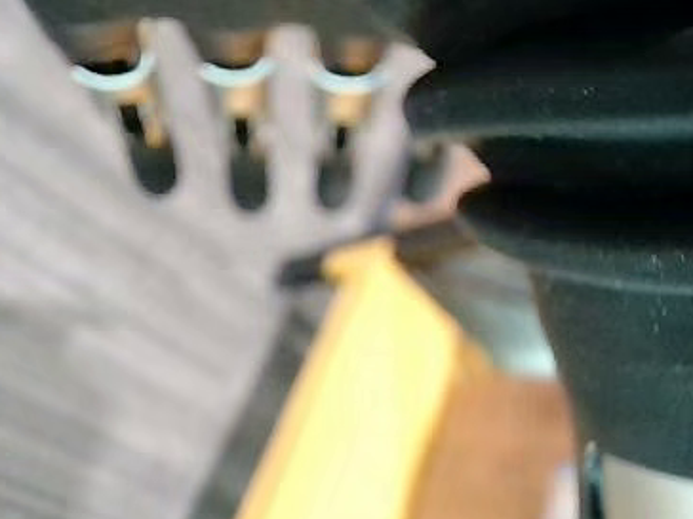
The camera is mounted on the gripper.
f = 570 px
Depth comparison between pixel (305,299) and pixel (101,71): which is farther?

pixel (305,299)

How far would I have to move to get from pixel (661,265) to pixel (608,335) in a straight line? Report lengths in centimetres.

1.4 cm

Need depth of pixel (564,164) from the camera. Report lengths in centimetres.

6.8 cm

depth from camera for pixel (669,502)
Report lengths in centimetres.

7.3 cm

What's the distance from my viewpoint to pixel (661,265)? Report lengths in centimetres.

5.9 cm

